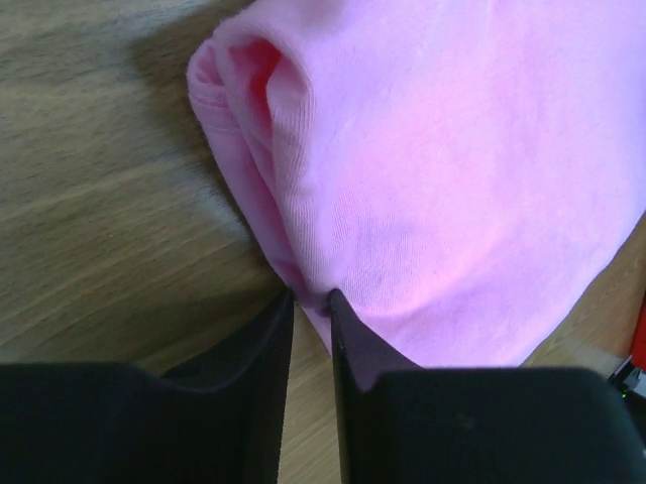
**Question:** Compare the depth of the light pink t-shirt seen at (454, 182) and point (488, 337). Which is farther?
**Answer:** point (488, 337)

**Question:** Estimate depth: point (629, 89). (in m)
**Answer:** 0.200 metres

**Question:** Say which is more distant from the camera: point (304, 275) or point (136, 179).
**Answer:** point (304, 275)

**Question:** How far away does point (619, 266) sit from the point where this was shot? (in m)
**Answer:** 0.382 metres

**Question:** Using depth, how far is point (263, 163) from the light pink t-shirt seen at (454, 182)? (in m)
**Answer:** 0.080 metres

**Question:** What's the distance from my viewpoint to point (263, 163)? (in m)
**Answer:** 0.114 metres

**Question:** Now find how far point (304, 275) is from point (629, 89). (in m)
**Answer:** 0.197 metres

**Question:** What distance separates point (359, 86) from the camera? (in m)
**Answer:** 0.114 metres

